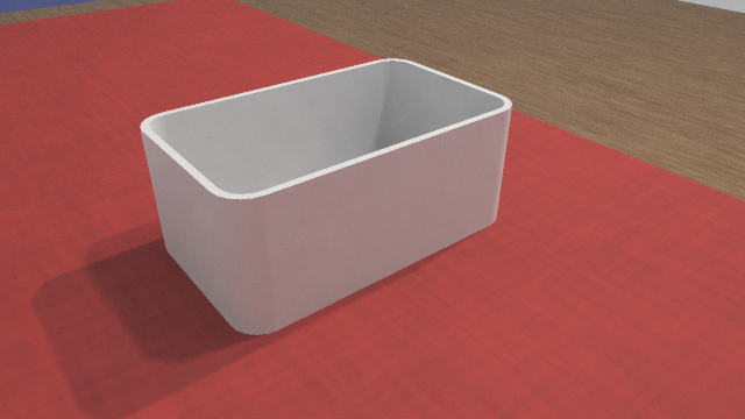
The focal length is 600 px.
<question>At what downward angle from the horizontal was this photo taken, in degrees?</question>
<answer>32 deg</answer>
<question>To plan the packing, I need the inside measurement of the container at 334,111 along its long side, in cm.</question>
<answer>13.9 centimeters</answer>
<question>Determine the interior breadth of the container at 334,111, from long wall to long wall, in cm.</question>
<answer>8.2 centimeters</answer>
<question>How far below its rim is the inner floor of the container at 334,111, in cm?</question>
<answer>5.6 centimeters</answer>
